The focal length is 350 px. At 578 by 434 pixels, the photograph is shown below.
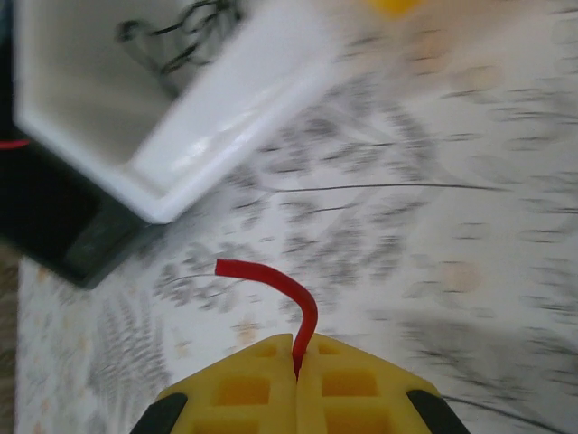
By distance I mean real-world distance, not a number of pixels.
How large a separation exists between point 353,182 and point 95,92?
116mm

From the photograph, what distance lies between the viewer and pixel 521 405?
8.5 centimetres

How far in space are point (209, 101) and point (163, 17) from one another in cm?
12.4

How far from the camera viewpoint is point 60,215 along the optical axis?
0.769 feet

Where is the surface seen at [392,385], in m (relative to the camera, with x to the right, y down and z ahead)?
(0.019, 0.031, 0.064)

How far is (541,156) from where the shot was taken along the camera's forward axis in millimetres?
85

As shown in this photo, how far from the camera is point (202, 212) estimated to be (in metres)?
0.19

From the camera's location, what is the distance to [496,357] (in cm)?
8.9

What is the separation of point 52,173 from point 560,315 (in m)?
0.28

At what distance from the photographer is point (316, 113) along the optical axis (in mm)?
136

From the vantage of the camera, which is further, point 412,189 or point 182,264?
point 182,264

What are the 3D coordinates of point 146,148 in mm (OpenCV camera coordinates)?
(-55, -26, 133)

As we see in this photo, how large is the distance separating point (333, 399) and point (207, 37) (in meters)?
0.18

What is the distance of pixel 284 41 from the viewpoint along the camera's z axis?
0.09 metres

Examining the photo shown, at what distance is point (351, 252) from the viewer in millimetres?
122

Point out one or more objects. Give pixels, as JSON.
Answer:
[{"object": "red cable", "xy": [287, 285]}]

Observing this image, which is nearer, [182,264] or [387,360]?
[387,360]

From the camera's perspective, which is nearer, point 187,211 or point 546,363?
point 546,363
